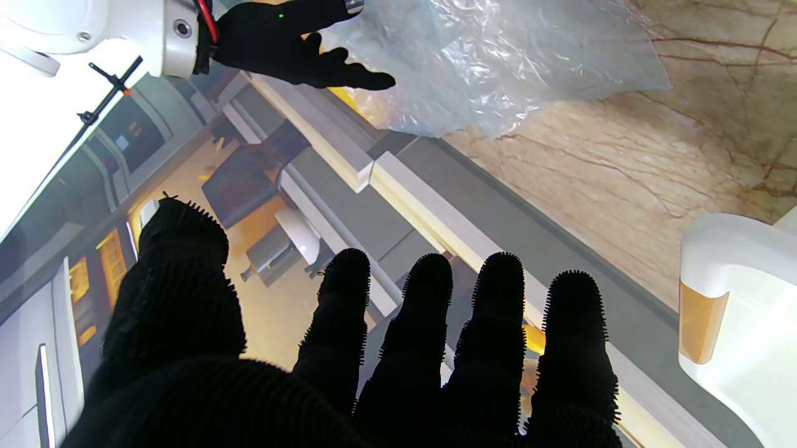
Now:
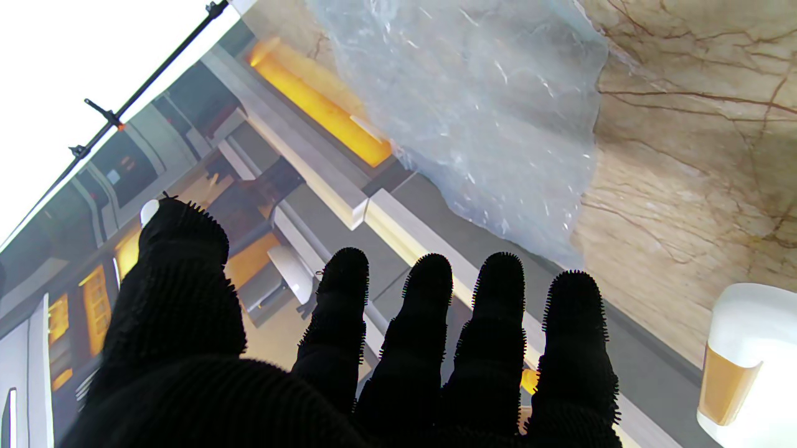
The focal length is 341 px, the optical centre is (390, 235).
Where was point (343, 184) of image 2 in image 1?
[348, 147]
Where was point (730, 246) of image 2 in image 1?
[723, 197]
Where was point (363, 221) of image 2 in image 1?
[369, 184]
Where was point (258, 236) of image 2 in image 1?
[265, 199]
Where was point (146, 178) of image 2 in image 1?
[154, 143]
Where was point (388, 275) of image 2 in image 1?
[394, 235]
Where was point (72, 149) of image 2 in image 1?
[80, 115]
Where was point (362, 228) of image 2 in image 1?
[367, 190]
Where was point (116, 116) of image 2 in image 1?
[120, 80]
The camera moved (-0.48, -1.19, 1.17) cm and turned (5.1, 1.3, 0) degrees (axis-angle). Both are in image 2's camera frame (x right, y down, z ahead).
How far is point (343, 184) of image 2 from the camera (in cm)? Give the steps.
Same point in image 1: (348, 147)
Lens distortion: small
Corrected for the turn = (348, 147) rotated by (-5.1, -1.3, 0) degrees = (341, 179)
Parallax in y = 179 - 184 = -5 px, too small to triangulate
Depth by eye ≈ 68.5 cm
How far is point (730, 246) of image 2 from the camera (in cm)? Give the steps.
Same point in image 1: (723, 197)
Lens distortion: small
Corrected for the turn = (723, 197) rotated by (-5.1, -1.3, 0) degrees = (706, 228)
Parallax in x = 706 - 730 = -24 px
Pixels from centre = 706 - 390 = 316 px
Depth = (focal length · move right - pixels from centre · move ahead) / parallax = (341 · (-0.48) - 316 · 1.17) / (-24) = (-163.68 - 369.72) / (-24) = -533.4 / (-24) = 22.2 cm
